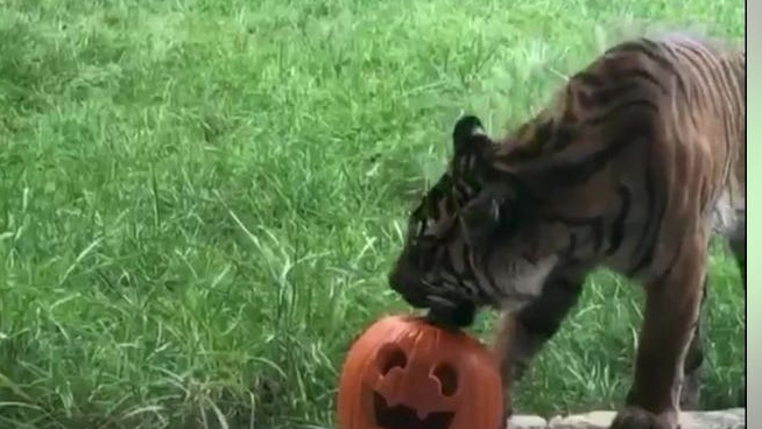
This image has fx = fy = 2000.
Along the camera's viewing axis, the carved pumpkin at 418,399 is 3.7 m out.
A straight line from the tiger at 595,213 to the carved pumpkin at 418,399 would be 0.5 m long.
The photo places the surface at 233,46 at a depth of 3.8 m.
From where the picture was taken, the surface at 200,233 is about 3.8 m away.
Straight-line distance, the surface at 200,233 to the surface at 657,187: 0.9 m.
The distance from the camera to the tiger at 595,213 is 3.8 m.
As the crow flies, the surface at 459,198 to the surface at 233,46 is 0.5 m.
